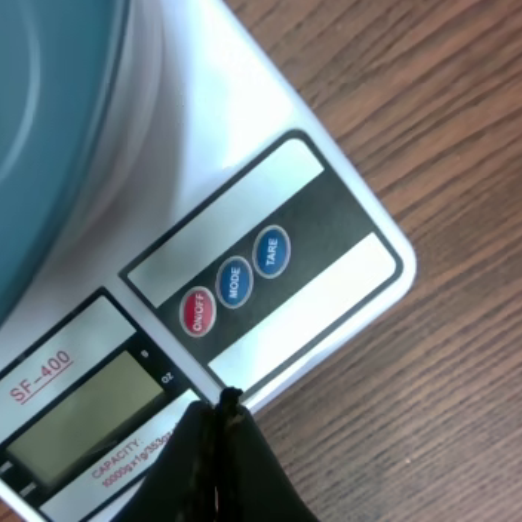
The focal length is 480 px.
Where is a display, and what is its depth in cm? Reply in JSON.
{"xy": [68, 438], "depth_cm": 15.1}
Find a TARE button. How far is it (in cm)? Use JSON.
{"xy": [273, 245], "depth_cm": 14.3}
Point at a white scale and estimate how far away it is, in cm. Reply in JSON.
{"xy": [238, 261], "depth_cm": 14.3}
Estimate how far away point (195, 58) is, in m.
0.134
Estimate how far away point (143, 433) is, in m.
0.152
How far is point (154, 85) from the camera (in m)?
0.132
